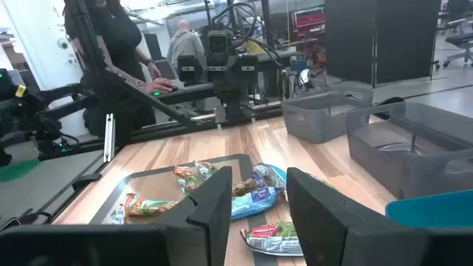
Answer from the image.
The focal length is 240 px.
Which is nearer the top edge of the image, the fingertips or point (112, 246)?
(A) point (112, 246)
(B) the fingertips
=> (B)
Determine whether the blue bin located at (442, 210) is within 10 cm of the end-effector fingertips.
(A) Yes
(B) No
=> (B)
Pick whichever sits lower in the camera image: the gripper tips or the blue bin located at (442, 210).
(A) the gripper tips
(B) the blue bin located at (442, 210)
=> (B)
